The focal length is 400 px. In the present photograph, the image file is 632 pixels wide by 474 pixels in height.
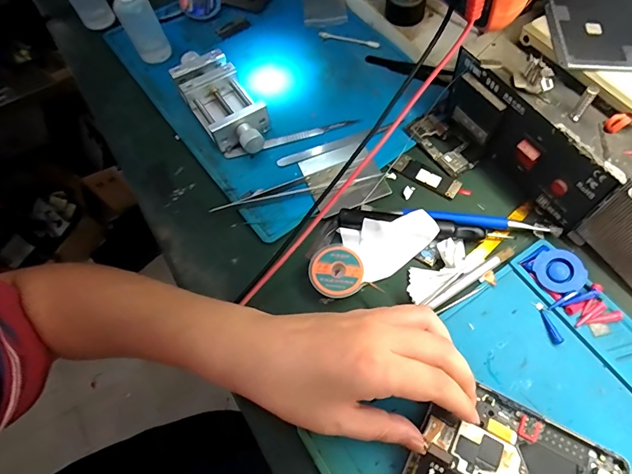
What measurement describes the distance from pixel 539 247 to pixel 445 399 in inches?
6.38

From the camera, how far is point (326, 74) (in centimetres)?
43.6

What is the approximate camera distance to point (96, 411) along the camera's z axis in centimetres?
103.1

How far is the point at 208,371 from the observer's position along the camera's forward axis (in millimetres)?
246

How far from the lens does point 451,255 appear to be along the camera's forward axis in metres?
0.32

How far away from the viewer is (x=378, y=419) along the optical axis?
0.794 feet

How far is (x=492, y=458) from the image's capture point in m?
0.25

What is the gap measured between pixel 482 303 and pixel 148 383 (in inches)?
39.27

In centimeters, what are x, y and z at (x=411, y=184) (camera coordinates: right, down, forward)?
(8.9, -4.9, 36.0)

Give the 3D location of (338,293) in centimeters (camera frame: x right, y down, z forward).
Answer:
(1.8, 4.5, 31.3)

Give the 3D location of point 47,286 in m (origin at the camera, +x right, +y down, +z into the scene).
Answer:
(-0.199, 0.037, 0.317)

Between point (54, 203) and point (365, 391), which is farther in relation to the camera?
point (54, 203)

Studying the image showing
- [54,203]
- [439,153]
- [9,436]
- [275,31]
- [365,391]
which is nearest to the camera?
[365,391]

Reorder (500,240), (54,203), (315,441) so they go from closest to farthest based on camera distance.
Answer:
(315,441) → (500,240) → (54,203)

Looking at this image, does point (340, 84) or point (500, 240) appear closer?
point (500, 240)

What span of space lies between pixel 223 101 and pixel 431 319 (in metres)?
0.31

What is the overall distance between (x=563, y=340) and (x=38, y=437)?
3.807 ft

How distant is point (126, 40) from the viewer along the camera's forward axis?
0.50 metres

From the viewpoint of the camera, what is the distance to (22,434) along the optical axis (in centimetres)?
98.5

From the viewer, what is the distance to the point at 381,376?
0.725 ft

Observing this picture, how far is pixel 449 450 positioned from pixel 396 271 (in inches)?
5.30

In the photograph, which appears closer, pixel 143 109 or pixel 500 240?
pixel 500 240

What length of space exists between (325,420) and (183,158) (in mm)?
280
